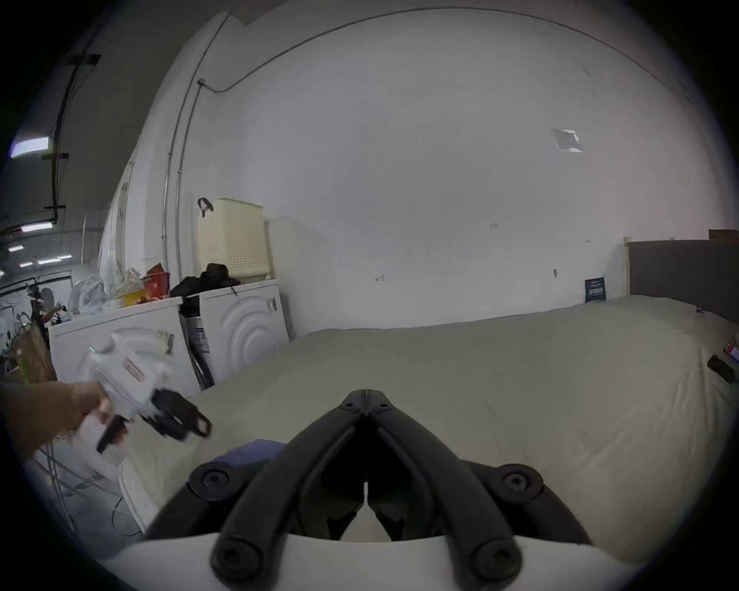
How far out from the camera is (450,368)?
22.52 inches

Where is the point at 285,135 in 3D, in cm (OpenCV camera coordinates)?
(-59.1, -113.3, 119.1)

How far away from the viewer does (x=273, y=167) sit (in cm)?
125.0

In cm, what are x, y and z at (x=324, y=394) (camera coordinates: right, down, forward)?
(-11.9, 25.9, 53.1)

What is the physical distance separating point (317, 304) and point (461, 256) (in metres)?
0.864

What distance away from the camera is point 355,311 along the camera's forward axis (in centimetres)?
123.3

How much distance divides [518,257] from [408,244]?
58.2 centimetres

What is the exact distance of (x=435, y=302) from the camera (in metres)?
1.093

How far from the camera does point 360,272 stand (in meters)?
1.192

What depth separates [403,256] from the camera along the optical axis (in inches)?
43.78

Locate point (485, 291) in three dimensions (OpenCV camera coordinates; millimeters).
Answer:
(585, -22, 1009)

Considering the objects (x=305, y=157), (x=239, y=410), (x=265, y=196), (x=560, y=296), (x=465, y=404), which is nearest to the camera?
(x=465, y=404)

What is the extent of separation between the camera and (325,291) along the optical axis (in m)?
1.270

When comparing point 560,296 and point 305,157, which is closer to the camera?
point 560,296

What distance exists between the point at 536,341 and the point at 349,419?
2.505 feet

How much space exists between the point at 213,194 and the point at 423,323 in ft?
6.218

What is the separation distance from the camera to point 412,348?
77.1 cm

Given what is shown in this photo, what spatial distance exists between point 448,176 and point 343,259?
2.410ft

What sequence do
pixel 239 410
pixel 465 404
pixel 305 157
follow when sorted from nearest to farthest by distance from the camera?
1. pixel 465 404
2. pixel 239 410
3. pixel 305 157

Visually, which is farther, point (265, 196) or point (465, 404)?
point (265, 196)

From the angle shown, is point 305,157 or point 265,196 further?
point 265,196

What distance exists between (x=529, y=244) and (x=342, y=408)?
1.211 metres

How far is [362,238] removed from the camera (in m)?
1.162
